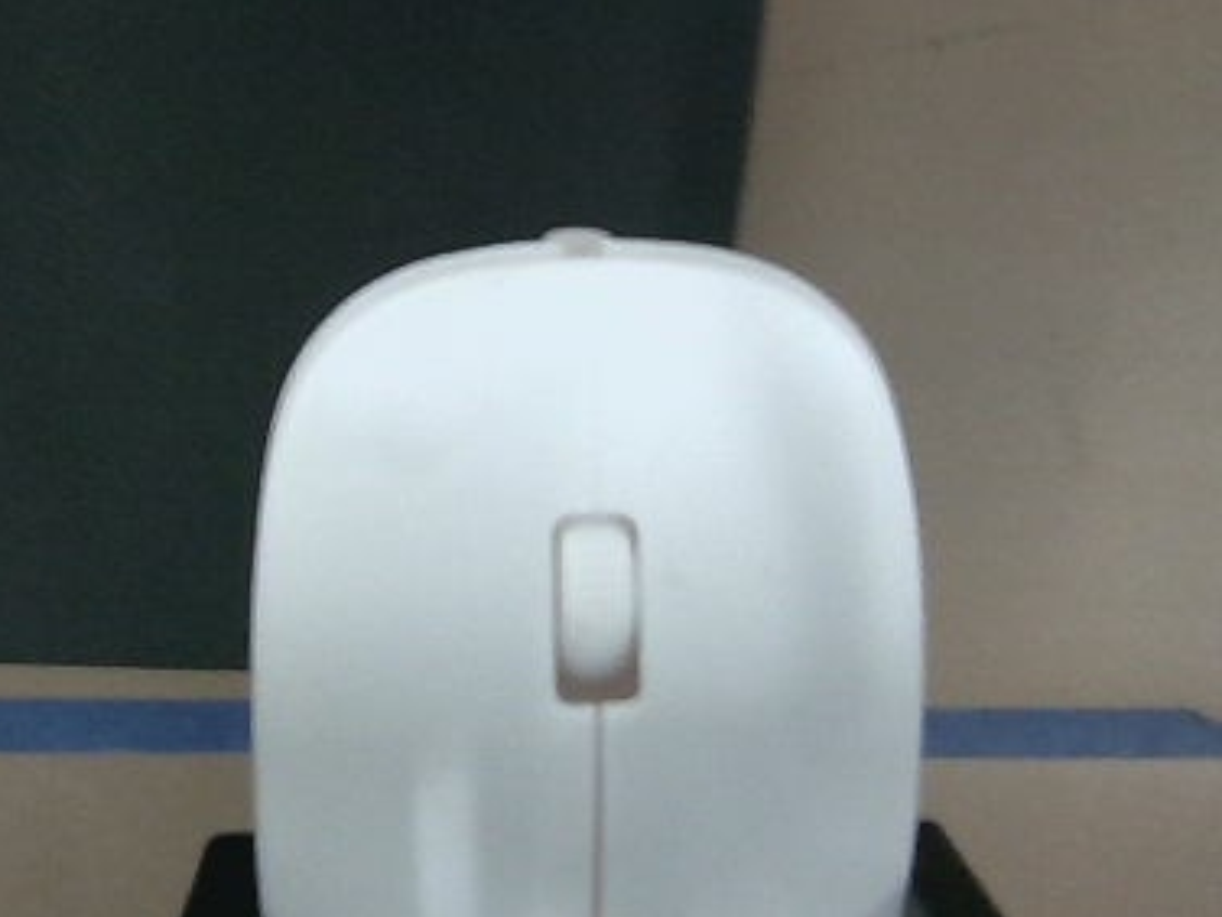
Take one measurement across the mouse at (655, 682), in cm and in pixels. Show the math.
Actual size ≈ 6.9 cm
Endpoints: (255, 682), (921, 682)
Size in pixels = 921 − 255 = 666 px
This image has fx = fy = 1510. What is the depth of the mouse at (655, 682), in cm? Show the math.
Distance = focal length × actual size ÷ size in pixels = 1510 × 6.9 ÷ 666 = 15.6 cm
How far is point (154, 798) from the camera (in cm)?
25.8
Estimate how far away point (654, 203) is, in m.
0.24
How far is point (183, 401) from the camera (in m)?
0.24
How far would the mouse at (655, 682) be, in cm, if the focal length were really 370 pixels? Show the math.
Distance = focal length × actual size ÷ size in pixels = 370 × 6.9 ÷ 666 = 3.8 cm
